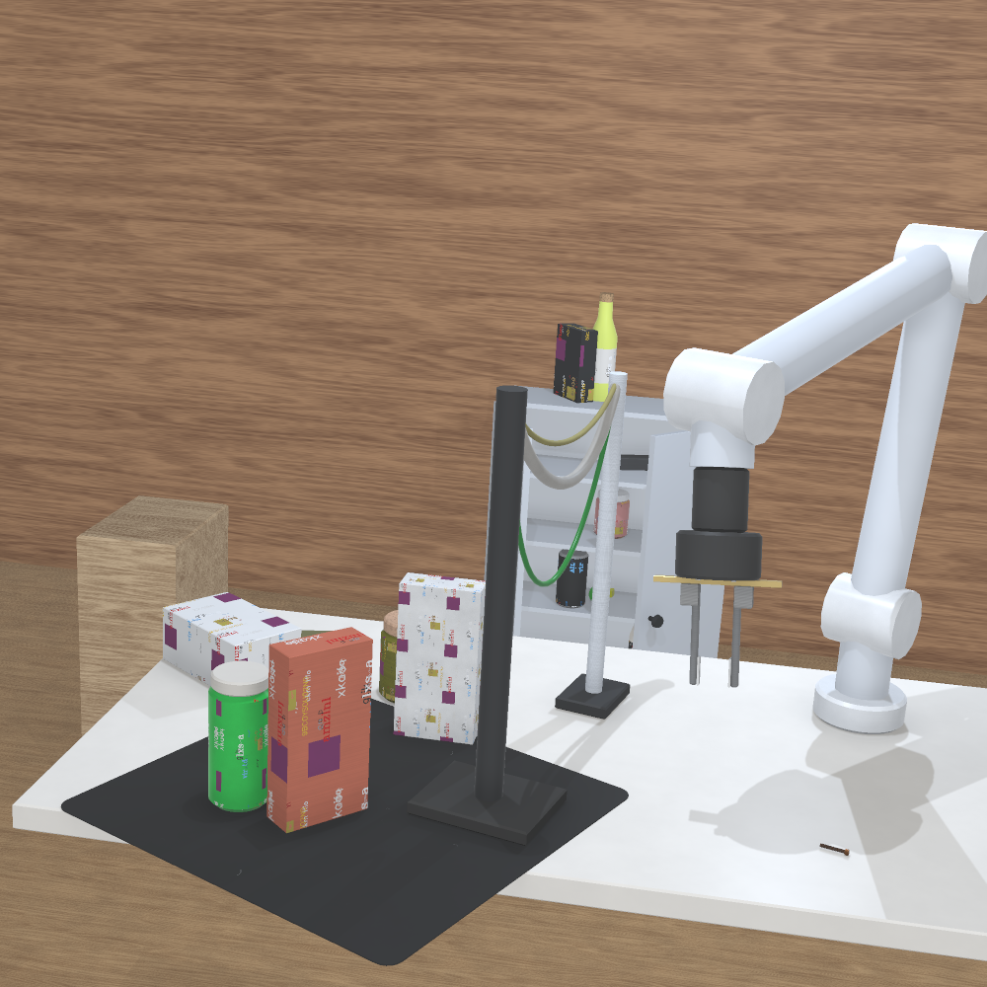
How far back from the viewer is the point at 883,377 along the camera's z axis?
364.1 cm

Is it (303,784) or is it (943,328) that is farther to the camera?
(943,328)

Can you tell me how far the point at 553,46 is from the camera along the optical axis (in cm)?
357.7

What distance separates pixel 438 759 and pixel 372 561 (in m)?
2.489

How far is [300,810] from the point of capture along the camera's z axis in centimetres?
138.8

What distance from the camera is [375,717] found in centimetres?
164.8

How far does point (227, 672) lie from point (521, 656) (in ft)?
1.762

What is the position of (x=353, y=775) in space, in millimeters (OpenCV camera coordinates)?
(-137, 277, 1417)

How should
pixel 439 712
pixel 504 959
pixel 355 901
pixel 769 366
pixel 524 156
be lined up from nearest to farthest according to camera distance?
pixel 355 901, pixel 769 366, pixel 439 712, pixel 504 959, pixel 524 156

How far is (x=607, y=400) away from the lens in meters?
1.591

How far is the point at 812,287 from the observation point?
11.859 ft

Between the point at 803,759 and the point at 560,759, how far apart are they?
0.902ft

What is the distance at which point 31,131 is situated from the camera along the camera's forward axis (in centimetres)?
387.8

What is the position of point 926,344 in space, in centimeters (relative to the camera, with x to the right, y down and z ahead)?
(48.6, -16.7, 161.9)

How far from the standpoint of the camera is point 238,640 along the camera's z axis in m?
1.671

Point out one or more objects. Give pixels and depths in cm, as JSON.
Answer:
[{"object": "jar", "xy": [238, 736], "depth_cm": 139.1}]

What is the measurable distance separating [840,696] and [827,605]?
11.0cm

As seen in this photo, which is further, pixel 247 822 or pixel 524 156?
pixel 524 156
